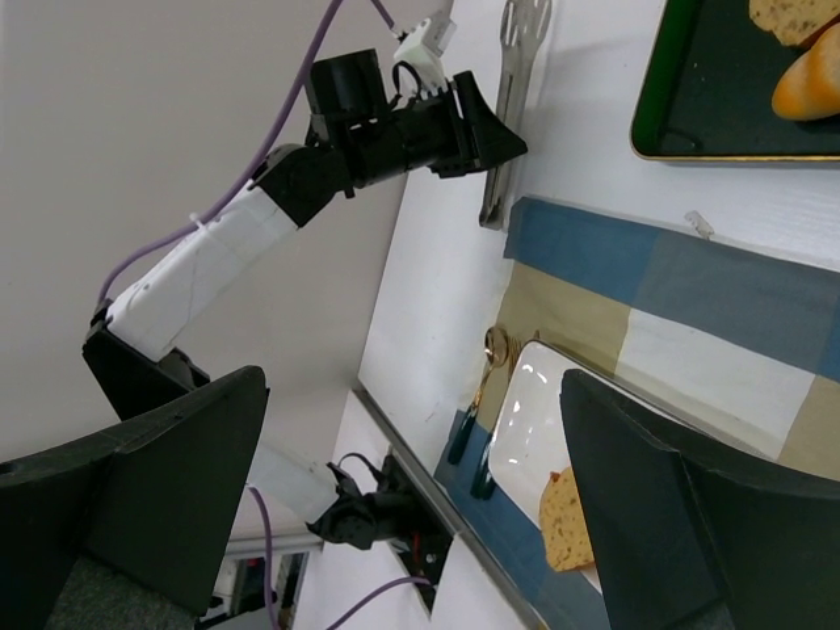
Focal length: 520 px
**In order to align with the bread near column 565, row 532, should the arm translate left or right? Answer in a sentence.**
From the hand's current position, the bread near column 565, row 532 is to the right.

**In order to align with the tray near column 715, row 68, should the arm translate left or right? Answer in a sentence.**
From the hand's current position, the tray near column 715, row 68 is to the right.

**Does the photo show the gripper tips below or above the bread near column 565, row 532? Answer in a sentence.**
In the photo, the gripper tips are above the bread near column 565, row 532.

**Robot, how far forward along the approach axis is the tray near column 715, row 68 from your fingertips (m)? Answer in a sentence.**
For the fingertips to be even with the tray near column 715, row 68, the arm must advance 0.319 m.

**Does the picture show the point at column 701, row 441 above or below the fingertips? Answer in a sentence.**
The point at column 701, row 441 appears below the fingertips in the picture.

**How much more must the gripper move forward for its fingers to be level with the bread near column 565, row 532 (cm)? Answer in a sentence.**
Depth-wise, along the approach, the bread near column 565, row 532 lies in front of the fingers by 4.8 cm.

